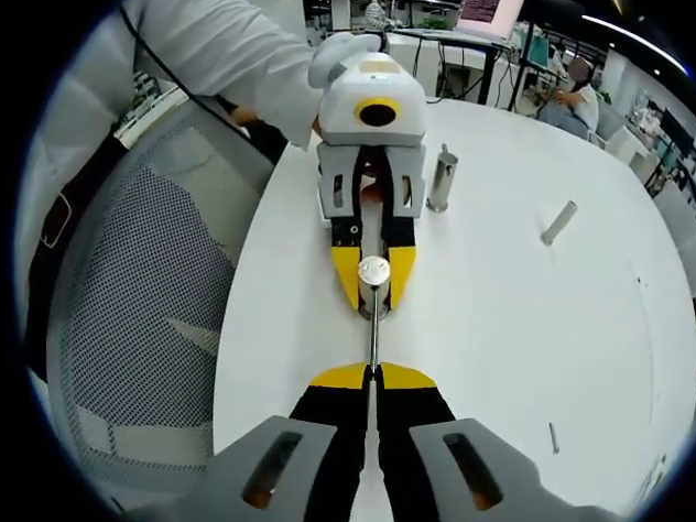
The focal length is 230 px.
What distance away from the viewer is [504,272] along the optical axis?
0.19 m

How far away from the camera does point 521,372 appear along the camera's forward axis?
13.9 cm

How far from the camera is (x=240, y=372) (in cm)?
16.6

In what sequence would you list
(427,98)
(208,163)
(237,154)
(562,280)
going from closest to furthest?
(562,280)
(208,163)
(237,154)
(427,98)

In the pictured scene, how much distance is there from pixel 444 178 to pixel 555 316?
0.586 ft

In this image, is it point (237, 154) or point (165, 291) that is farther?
point (237, 154)

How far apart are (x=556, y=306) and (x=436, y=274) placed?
0.14 metres

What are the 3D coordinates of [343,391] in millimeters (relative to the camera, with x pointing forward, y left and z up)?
(78, 3, -49)

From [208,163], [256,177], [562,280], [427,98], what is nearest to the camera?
[562,280]

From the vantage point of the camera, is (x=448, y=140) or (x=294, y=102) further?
(x=448, y=140)

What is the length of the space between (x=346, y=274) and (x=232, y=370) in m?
0.13

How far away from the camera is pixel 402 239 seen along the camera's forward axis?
16.2 centimetres

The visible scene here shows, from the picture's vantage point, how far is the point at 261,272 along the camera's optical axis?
0.21m

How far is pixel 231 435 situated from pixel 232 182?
10.90 inches

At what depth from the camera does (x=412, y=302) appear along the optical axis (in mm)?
185

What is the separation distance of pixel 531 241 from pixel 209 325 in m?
0.37

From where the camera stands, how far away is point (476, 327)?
167 millimetres

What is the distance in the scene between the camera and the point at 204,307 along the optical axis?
0.710 feet

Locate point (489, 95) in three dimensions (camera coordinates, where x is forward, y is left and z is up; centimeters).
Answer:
(130.2, -114.7, 140.1)

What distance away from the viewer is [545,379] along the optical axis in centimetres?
12.9

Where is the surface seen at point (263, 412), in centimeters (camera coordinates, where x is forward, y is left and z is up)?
(14.8, 6.9, -12.0)

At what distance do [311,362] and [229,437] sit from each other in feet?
0.35

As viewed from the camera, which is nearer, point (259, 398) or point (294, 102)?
point (259, 398)
